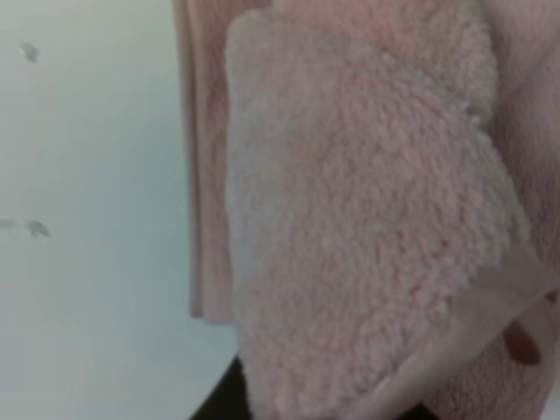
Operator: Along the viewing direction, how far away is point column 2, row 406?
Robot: It's 29.1 centimeters away.
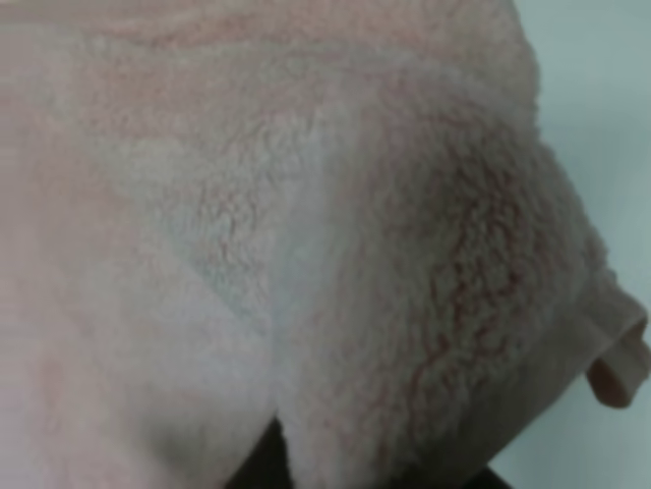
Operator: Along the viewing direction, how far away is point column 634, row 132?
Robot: It's 34.0 centimeters away.
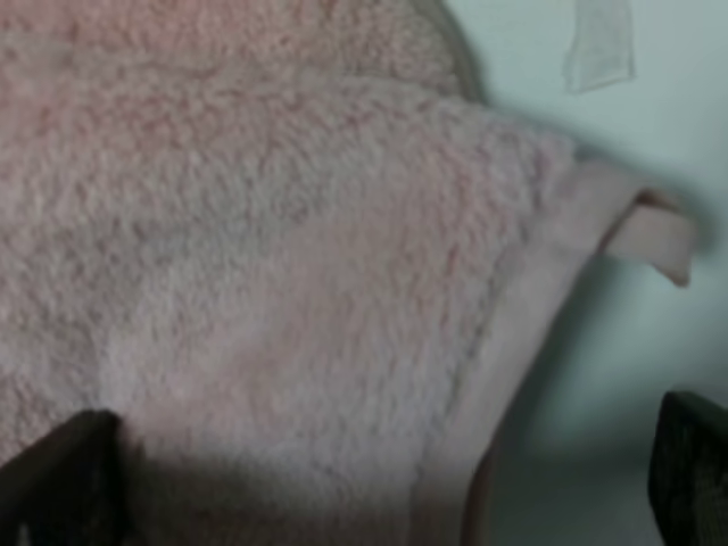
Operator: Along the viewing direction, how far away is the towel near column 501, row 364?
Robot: It's 10.3 centimeters away.
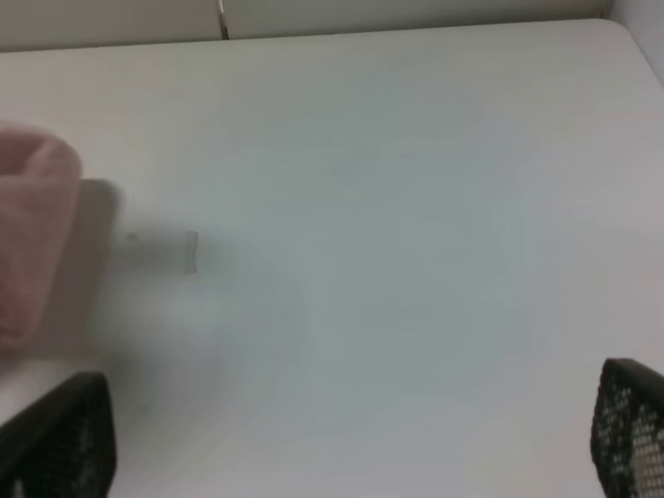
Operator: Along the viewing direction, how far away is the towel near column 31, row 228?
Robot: It's 43.4 centimeters away.
